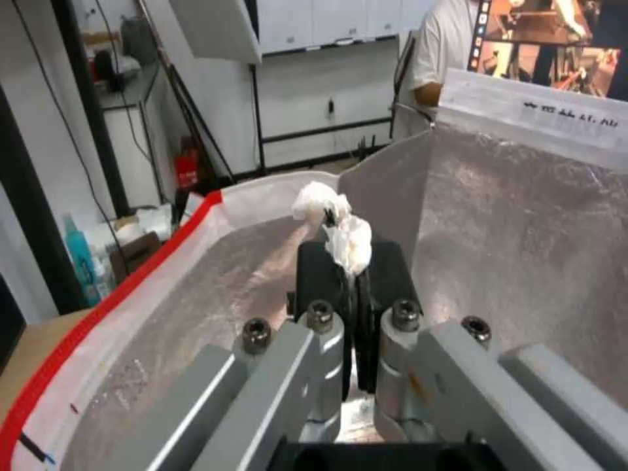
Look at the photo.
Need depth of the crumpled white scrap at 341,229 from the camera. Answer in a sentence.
Measured from the camera, the crumpled white scrap at 341,229 is 4.6 in away.
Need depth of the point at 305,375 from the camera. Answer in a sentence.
Measured from the camera, the point at 305,375 is 3.1 in away.
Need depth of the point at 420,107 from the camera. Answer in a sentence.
Measured from the camera, the point at 420,107 is 70.1 in away.
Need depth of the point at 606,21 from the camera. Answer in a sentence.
Measured from the camera, the point at 606,21 is 37.2 in away.
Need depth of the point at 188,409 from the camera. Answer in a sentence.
Measured from the camera, the point at 188,409 is 2.6 in away.
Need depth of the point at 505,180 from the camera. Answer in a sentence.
Measured from the camera, the point at 505,180 is 10.8 in away.
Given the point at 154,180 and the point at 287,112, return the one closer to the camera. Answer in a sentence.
Looking at the point at 154,180 and the point at 287,112, the camera sits closer to the point at 154,180.
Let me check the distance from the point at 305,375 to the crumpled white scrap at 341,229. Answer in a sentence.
The straight-line distance between the point at 305,375 and the crumpled white scrap at 341,229 is 1.9 in.
